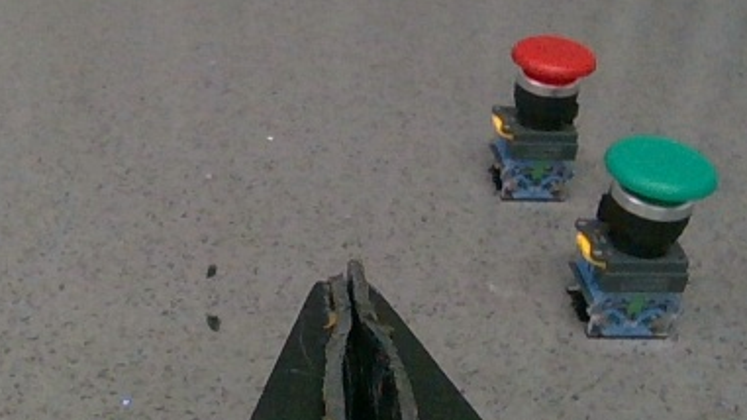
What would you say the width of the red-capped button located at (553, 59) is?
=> 3.6 centimeters
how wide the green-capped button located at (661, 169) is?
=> 3.7 centimeters
